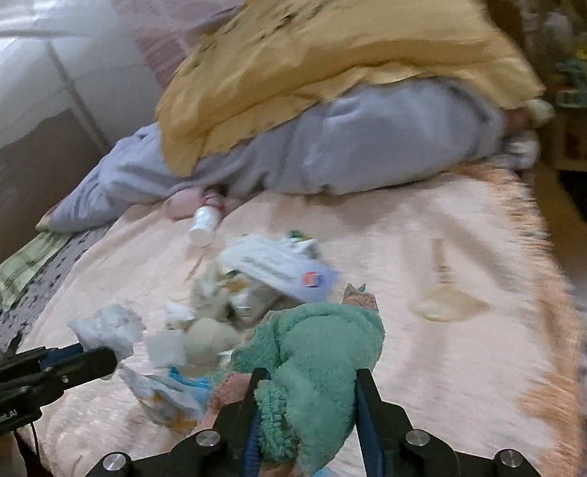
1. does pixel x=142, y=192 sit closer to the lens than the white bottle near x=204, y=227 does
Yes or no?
No.
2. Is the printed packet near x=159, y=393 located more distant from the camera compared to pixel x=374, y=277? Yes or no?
No.
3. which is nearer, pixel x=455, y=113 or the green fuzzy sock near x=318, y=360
The green fuzzy sock near x=318, y=360.
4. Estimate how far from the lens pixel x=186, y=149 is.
60.4 centimetres.
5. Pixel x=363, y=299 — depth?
16.2 centimetres.
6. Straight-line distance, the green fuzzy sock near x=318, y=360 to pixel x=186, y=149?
59.4 centimetres.
